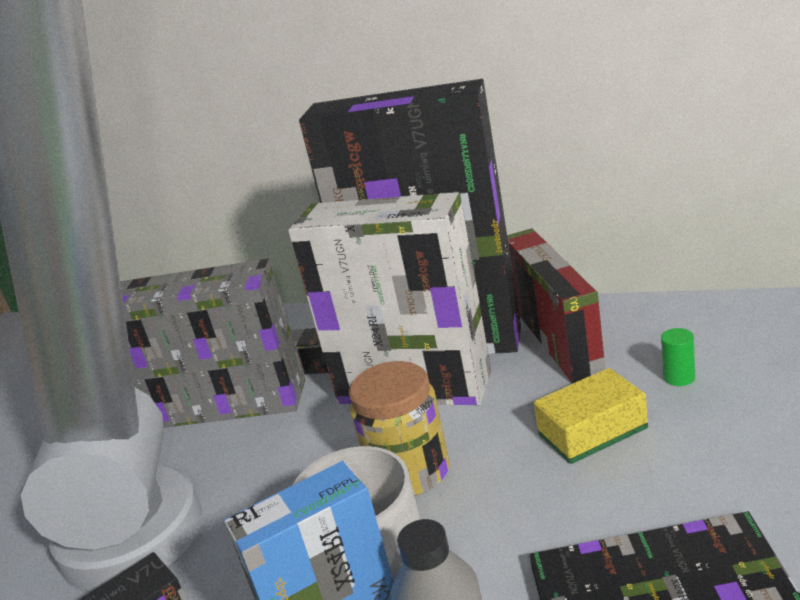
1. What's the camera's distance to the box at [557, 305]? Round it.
Roughly 85 cm
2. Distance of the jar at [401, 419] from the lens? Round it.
Roughly 73 cm
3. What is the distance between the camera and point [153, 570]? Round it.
Roughly 70 cm
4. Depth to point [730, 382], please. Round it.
Roughly 83 cm
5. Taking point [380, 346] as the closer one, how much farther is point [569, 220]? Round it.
Roughly 29 cm
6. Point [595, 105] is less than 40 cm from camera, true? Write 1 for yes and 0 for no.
0
